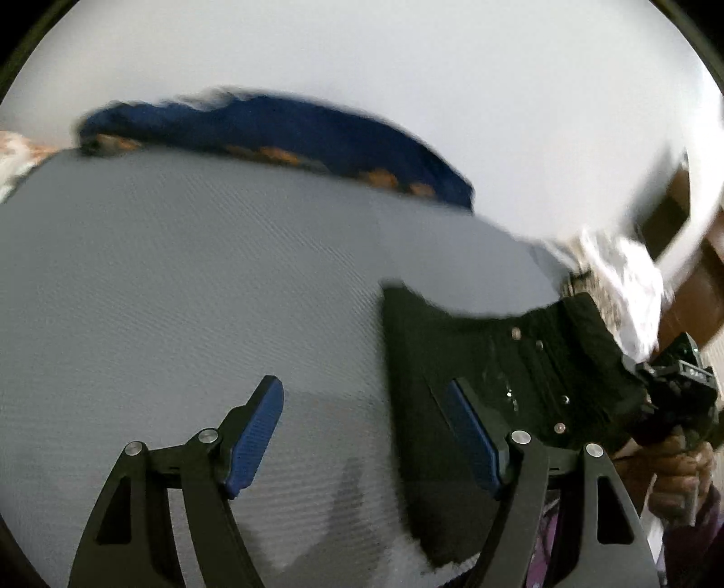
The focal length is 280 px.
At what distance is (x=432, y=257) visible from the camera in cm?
40.8

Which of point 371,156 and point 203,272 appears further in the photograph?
point 371,156

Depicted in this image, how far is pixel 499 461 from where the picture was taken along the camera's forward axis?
6.2 cm

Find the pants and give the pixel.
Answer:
(520,362)

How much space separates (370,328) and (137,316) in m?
0.21

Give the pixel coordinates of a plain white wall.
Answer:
(407, 54)

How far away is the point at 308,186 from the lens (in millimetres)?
408

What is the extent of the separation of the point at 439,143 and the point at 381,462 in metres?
0.63

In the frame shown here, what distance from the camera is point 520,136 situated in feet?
1.76

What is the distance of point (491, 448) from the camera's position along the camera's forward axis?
67 mm

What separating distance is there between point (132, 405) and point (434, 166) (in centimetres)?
60.9

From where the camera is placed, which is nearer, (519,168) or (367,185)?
(367,185)

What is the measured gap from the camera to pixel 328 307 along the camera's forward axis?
10.26 inches

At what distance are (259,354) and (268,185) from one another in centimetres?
27.8

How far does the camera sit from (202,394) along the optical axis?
0.16m

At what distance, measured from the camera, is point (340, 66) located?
0.38 m

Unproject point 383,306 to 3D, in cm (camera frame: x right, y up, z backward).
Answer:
(2.1, -0.2, -27.1)

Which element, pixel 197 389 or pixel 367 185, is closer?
pixel 197 389

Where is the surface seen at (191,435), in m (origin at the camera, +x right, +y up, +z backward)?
(-0.109, -0.084, -0.140)
